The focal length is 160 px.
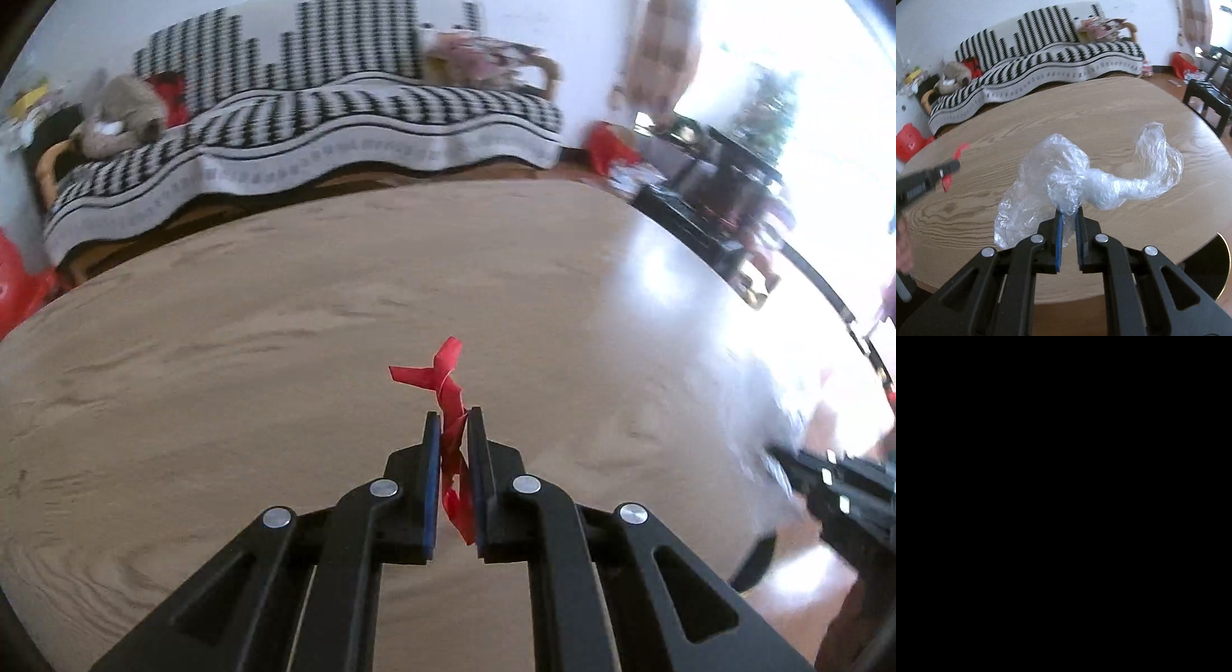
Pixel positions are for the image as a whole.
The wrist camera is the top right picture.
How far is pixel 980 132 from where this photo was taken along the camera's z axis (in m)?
0.400

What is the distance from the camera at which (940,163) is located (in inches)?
14.64

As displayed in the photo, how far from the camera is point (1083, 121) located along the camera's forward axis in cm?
31.8

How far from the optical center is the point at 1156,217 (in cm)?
16.5

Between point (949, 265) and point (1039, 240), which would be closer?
point (1039, 240)

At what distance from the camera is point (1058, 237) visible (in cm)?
7.8

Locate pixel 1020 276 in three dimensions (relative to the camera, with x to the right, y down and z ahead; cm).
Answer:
(-1.8, 4.3, 5.1)

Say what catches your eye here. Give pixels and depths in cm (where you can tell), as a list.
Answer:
- red plastic stool (908, 145)
- stuffed toy (952, 75): 95.6 cm
- black-and-white cover (1055, 59): 77.7 cm
- table (1120, 124): 28.7 cm
- red ribbon scrap (963, 147)
- crumpled clear plastic bag (1068, 176)

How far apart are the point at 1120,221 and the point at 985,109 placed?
104.4cm

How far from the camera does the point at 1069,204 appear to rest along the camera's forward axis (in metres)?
0.104

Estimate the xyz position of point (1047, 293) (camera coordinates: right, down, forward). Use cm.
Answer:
(-2.0, 14.2, 13.8)

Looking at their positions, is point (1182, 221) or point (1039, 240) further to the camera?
point (1182, 221)

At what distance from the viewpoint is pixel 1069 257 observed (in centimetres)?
16.1

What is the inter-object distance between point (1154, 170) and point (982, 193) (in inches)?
10.43

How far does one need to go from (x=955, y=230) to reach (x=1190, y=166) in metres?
0.408

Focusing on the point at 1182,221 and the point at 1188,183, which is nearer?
the point at 1182,221

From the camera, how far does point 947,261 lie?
17.9cm
